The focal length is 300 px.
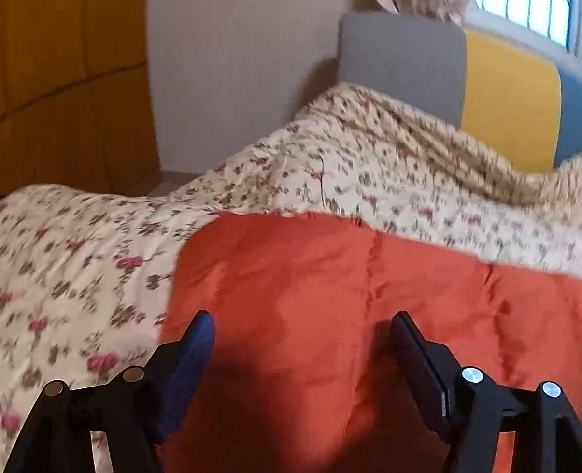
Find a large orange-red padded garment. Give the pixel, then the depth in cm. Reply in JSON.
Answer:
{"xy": [327, 274], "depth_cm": 16.2}

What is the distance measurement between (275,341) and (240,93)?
51.02 inches

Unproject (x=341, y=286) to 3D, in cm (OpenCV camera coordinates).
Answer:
(2.7, 2.7, 15.6)

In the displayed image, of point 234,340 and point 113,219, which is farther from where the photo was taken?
point 113,219

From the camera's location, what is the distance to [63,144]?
0.843 m

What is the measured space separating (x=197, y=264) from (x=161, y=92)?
4.783ft

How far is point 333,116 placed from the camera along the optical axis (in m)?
0.763

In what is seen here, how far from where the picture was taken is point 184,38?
1087 millimetres

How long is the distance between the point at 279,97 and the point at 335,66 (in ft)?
0.902

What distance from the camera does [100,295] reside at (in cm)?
24.3

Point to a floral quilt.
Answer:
(37,285)

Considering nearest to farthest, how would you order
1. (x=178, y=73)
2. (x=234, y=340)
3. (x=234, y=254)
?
(x=234, y=340) → (x=234, y=254) → (x=178, y=73)

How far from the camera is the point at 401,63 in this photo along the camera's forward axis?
0.712 metres

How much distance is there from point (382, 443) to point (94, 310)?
0.259 metres

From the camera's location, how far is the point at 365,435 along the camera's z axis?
3.71 inches

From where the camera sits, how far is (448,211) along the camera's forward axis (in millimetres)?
483

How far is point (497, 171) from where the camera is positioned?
678mm

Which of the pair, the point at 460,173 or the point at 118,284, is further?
the point at 460,173

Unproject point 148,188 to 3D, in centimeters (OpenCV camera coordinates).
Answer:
(-76.8, -25.7, 146.1)
